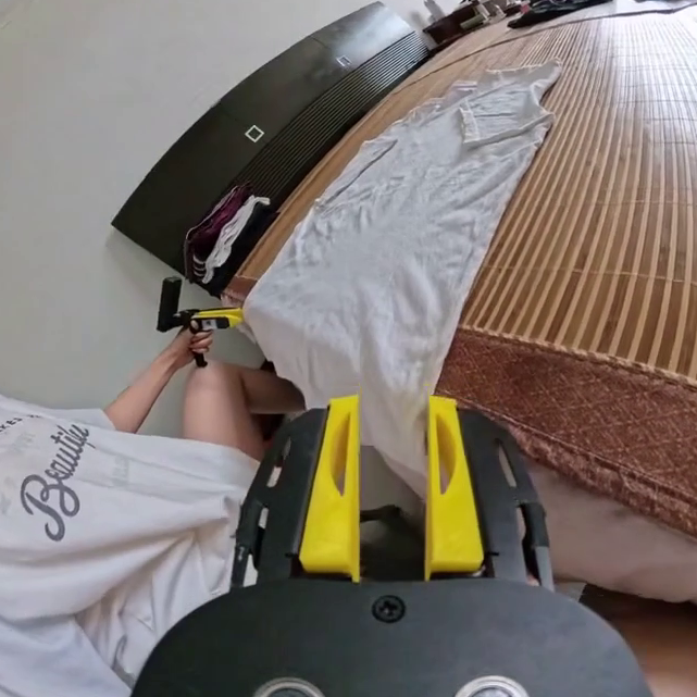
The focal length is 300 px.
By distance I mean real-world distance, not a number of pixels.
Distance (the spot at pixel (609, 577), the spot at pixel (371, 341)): 296 mm
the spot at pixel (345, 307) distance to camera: 401 mm
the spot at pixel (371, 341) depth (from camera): 323 mm
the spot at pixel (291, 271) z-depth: 634 mm
